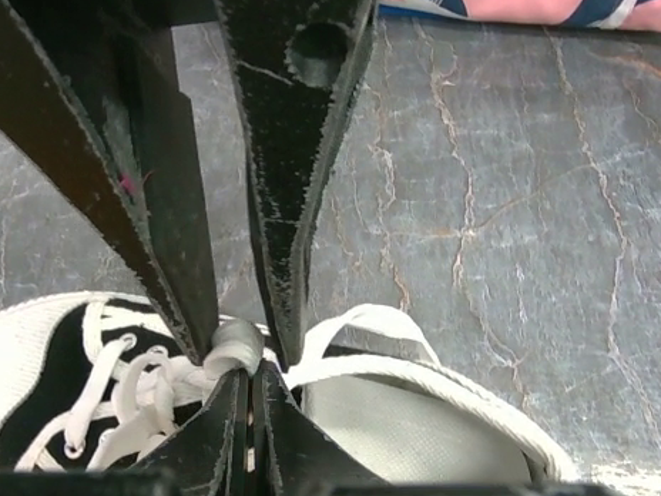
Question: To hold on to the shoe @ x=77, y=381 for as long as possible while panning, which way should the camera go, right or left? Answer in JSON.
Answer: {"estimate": "left"}

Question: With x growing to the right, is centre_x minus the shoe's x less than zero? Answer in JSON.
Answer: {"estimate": "no"}

